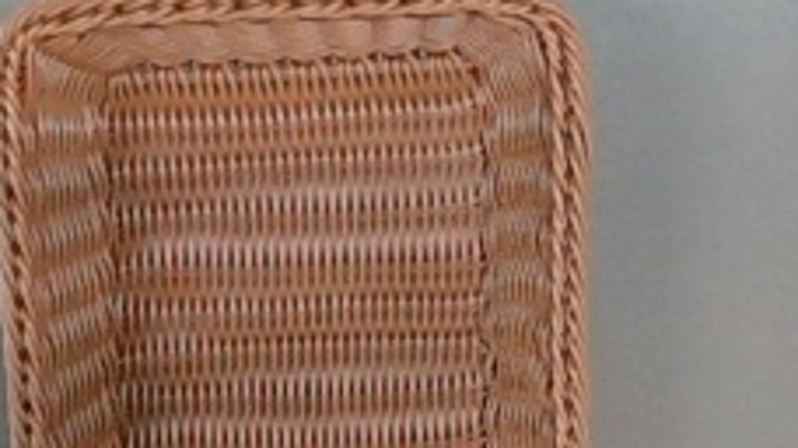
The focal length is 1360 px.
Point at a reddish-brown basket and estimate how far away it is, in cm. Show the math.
Location: (295, 208)
Edges: (13, 384), (583, 364)
Apparent size = sqrt((583 - 13)^2 + (384 - 364)^2) = 570 px
Real size: about 24.1 cm
Distance = focal length * real size / apparent size = 1360 * 24.1 / 570 = 57.5 cm
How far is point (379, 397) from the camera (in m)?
0.63
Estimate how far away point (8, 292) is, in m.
0.56
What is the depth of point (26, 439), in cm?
57.3
